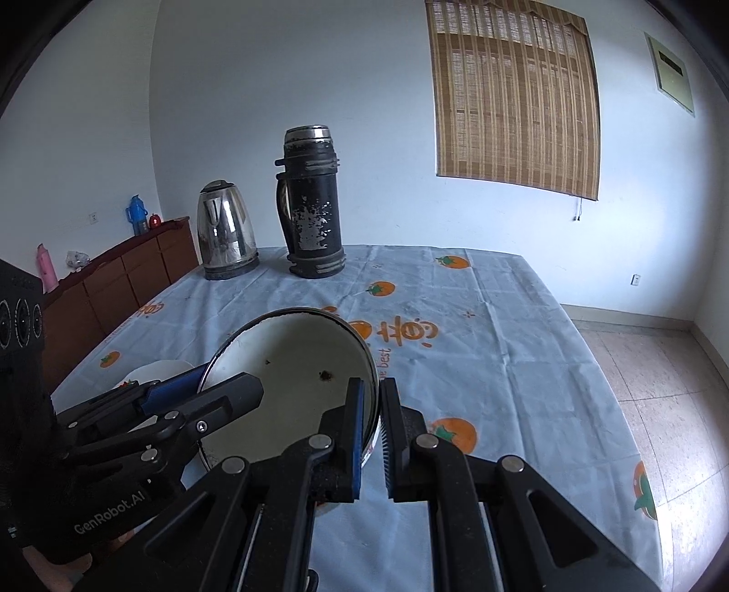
the brown cabinet @ column 128, row 283 depth estimate (centimetres) = 155.6
true distance the surface at column 329, row 470 to the light blue cloth @ column 501, row 342 (centimetres) = 38.5
the light blue cloth @ column 501, row 342 depth (centimetres) = 39.0
d(the surface at column 513, row 358, the brown cabinet @ column 128, row 283) (centimetres) = 238.6
sensor-to-surface at column 394, row 237 distance (centimetres) = 184.1
